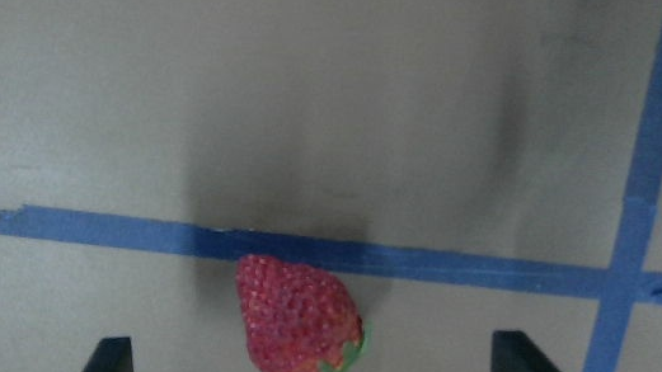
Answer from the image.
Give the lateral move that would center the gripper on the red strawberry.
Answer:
0.1 inches left.
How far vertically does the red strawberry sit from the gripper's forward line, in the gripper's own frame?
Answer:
0.6 inches up.
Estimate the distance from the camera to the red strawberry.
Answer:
5.8 inches.
